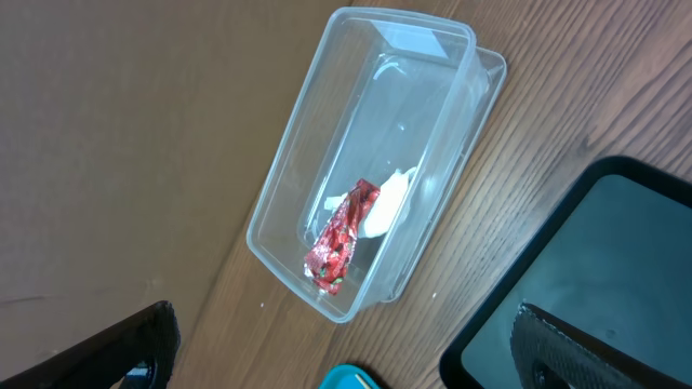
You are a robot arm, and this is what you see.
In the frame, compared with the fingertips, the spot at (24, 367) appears lower.
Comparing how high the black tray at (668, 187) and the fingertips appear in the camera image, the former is higher.
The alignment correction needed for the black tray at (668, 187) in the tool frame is 27.0cm right and 4.5cm down.
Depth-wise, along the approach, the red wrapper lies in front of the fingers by 26.8cm.
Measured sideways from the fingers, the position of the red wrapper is 1.9cm left.
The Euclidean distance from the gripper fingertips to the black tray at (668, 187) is 33.6cm.
